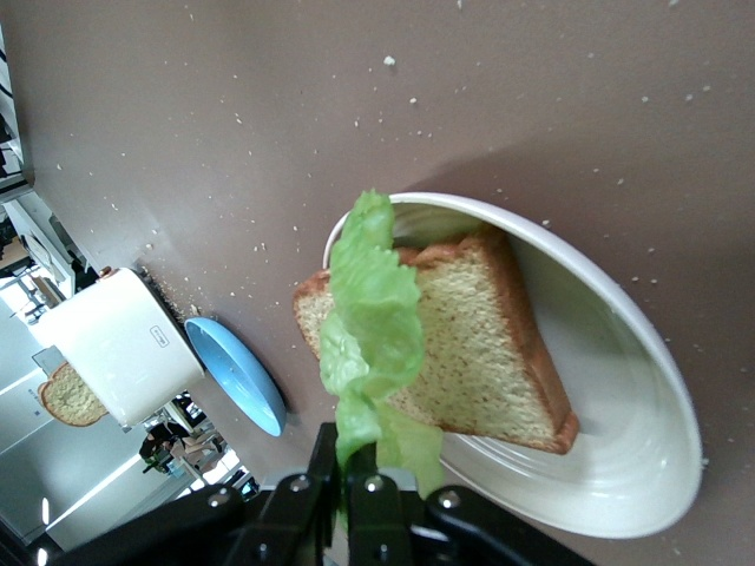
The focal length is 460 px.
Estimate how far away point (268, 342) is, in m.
0.497
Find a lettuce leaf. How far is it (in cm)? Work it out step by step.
Position in the image: (371, 335)
Edges: (321, 353), (422, 337)
Apparent size = √((422 - 321)² + (353 - 337)²) = 102 px
True size ≈ 3.7 cm
Distance = focal length · true size / apparent size = 460 · 3.7 / 102 = 16.7 cm
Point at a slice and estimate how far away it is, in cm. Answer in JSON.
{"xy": [488, 382], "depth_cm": 21.1}
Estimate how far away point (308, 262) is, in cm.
32.8
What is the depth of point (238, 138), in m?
0.297
